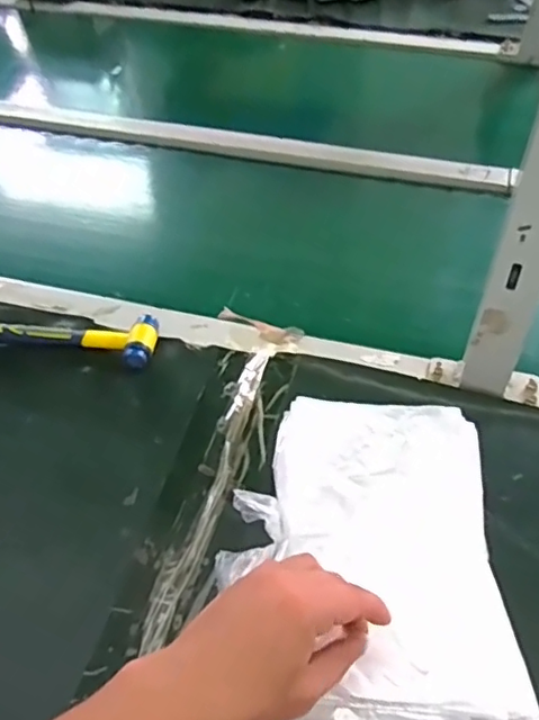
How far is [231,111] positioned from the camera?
2.110 metres

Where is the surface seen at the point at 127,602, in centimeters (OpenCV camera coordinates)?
(-10.6, 18.3, 48.3)

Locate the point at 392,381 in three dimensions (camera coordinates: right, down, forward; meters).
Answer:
(0.111, 0.021, 0.596)

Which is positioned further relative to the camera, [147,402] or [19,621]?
[147,402]

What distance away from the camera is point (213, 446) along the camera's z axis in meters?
0.569

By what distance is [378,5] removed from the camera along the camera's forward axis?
1.213 m

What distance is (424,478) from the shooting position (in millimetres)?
485

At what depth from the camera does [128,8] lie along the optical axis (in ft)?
3.937

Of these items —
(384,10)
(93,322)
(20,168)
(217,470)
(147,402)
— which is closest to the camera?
(217,470)

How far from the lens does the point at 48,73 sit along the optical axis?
1381 millimetres

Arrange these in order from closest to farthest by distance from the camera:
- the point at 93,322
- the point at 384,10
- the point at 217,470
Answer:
the point at 217,470, the point at 93,322, the point at 384,10

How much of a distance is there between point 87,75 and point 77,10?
18.9cm

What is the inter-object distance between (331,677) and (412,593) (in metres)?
0.095

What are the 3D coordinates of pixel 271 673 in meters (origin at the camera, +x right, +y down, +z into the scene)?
(0.001, 0.159, 0.322)

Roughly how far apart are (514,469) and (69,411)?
39.6 centimetres

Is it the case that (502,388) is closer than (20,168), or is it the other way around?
(502,388)

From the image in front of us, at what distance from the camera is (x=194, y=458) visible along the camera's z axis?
0.564 m

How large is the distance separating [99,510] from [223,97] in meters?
1.753

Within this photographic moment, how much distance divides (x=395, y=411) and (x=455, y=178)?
0.443 meters

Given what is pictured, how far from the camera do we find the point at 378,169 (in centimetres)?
86.4

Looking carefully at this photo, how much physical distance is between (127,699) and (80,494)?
0.837 ft

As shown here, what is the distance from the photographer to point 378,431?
49.6 centimetres

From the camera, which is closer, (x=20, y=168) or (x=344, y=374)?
(x=344, y=374)
